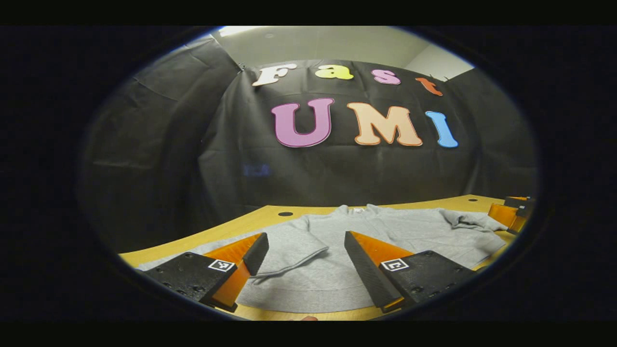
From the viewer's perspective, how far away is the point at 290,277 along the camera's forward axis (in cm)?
14.4

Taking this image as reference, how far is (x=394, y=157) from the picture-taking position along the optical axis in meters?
0.609

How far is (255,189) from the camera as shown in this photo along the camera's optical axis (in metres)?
0.666

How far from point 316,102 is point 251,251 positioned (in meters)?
0.700

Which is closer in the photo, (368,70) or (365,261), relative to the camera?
(365,261)

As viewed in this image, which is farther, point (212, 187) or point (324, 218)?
point (212, 187)

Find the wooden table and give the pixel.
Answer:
(270,217)

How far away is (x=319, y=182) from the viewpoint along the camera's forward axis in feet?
2.118

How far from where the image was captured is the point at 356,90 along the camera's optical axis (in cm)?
63.2

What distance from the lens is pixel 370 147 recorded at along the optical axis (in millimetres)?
620

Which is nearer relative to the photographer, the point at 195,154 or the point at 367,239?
the point at 367,239

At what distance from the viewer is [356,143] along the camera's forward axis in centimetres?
61.9

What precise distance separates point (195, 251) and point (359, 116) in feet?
2.437

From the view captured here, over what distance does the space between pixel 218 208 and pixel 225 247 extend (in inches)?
26.27

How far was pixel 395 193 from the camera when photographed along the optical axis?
0.624 metres

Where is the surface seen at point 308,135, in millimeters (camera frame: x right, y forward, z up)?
(2, 630, 200)

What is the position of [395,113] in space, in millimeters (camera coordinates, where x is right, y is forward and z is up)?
(420, 603, 351)

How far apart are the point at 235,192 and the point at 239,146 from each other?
0.251 metres

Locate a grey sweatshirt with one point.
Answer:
(409, 231)
